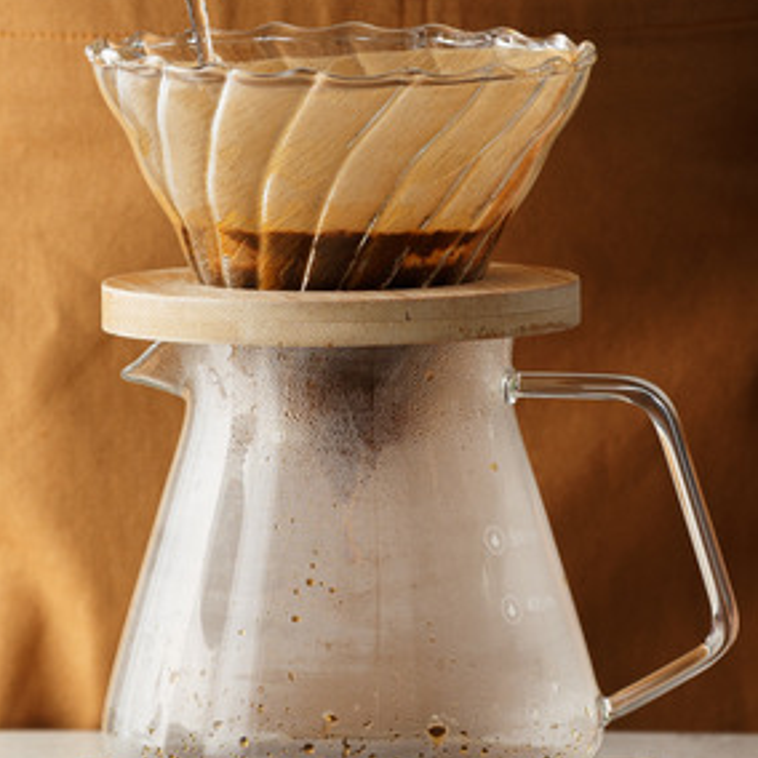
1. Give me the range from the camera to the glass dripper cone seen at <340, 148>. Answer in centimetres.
78.8 centimetres
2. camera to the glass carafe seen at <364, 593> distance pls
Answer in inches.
31.6 inches
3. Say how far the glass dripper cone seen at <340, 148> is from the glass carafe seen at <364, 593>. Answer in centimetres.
10.5 centimetres
